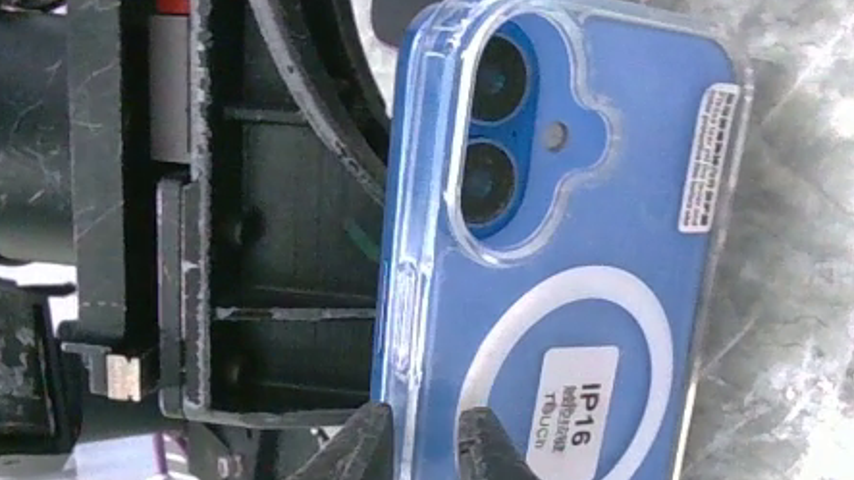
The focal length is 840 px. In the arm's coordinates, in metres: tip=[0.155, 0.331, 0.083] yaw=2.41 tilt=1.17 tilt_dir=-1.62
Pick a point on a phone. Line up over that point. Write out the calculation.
Phone: at (573, 95)
Spot straight below the gripper: (546, 408)
Gap right in the image ≈ 0.016 m
Gap up in the image ≈ 0.057 m
Image right, in the arm's axes = (cos(yaw), sin(yaw)) = (cos(2.41), sin(2.41)) = (-0.744, 0.668)
Image up, in the arm's axes = (-sin(yaw), cos(yaw)) = (-0.668, -0.744)
Move = gap right × image right + gap up × image up = 0.016 × (-0.744, 0.668) + 0.057 × (-0.668, -0.744) = (-0.050, -0.032) m
Goal = tip + move = (0.155, 0.331) + (-0.050, -0.032) = (0.105, 0.299) m
Length of the move = √((-0.050)² + (-0.032)²) = 0.059 m
Lined up already (within 0.02 m)? 0.059 ≥ 0.02, so no
